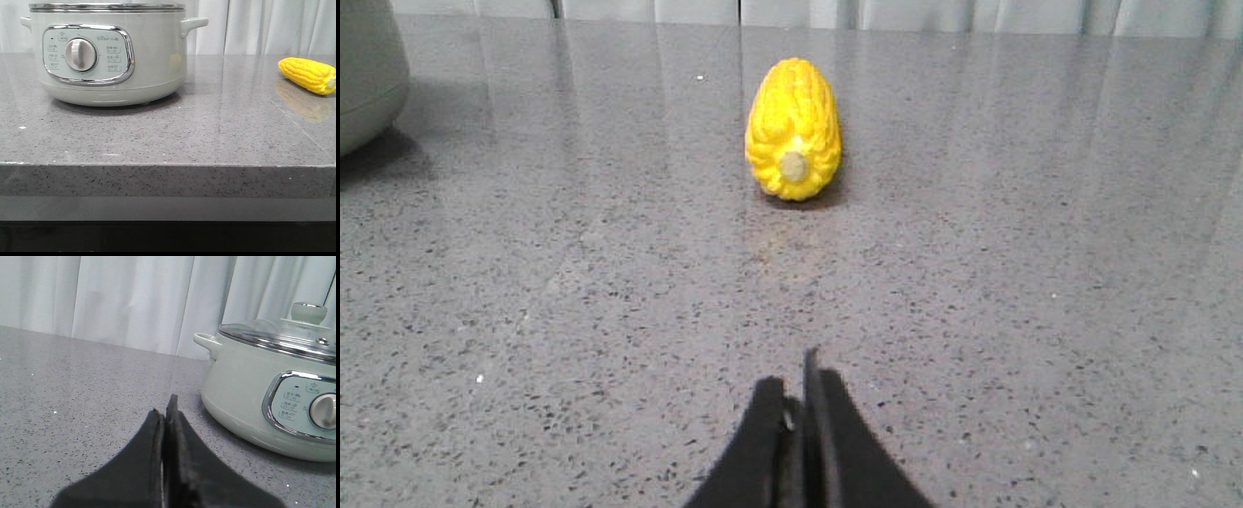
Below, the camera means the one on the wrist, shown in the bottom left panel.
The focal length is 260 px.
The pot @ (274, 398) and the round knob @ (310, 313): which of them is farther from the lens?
The round knob.
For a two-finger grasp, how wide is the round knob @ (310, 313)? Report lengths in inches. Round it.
Roughly 1 in.
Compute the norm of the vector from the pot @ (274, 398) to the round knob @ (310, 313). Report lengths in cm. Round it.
Roughly 15 cm.
